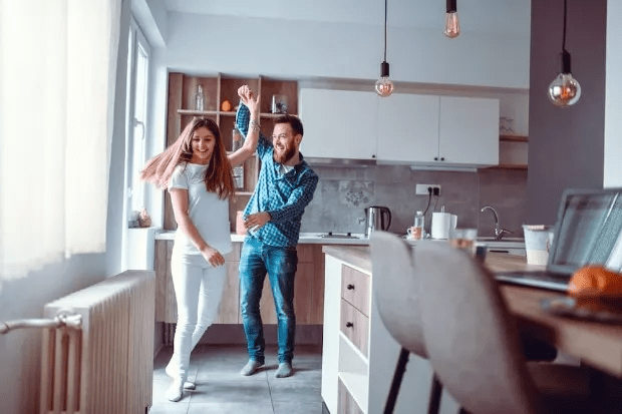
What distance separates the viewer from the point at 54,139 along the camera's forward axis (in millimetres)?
1824

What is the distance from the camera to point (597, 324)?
0.87 m

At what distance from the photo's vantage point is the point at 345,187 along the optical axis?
5055 mm

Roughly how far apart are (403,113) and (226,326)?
2282 millimetres

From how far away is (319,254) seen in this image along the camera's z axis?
175 inches

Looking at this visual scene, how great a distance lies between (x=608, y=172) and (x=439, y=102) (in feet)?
7.30

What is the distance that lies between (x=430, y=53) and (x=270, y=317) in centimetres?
258

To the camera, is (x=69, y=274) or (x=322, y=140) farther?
(x=322, y=140)

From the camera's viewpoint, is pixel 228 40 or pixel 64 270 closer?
pixel 64 270

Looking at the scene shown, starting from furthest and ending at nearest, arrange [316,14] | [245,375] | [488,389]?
1. [316,14]
2. [245,375]
3. [488,389]

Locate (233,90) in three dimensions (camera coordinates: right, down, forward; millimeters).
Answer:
(-662, -990, 4906)

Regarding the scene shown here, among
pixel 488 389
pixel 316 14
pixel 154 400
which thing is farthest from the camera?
pixel 316 14

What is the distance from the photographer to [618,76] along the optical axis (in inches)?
107

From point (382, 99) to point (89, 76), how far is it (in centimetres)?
297

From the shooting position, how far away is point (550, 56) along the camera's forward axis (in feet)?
12.7

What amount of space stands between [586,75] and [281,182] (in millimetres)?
1930

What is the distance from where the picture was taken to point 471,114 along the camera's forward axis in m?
4.86

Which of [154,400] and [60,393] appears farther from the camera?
[154,400]

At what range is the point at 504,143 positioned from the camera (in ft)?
17.0

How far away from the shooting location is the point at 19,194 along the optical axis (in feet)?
5.17

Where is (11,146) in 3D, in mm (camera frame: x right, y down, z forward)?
(-798, -160, 1537)

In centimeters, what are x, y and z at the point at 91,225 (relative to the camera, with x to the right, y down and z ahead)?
(-84, 7, 221)

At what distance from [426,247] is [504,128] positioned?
4431 millimetres
